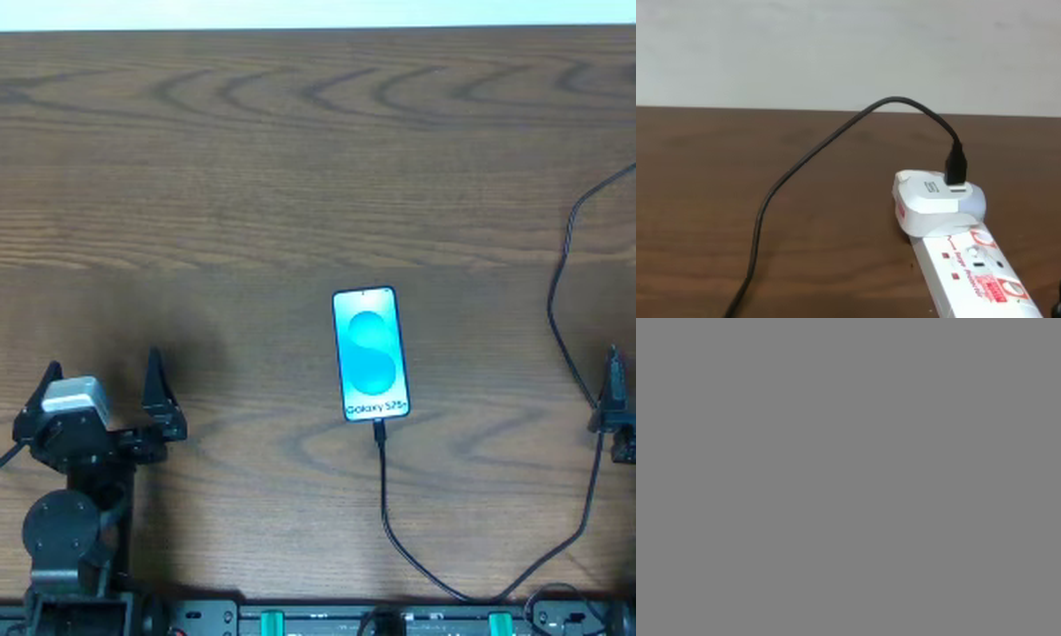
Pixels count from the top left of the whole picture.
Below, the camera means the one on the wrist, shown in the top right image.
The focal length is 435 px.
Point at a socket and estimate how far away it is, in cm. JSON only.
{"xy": [973, 283], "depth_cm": 31.0}
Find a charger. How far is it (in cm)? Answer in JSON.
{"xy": [927, 199], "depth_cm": 34.3}
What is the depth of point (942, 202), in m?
0.343
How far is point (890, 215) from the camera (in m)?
0.414
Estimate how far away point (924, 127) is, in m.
0.591
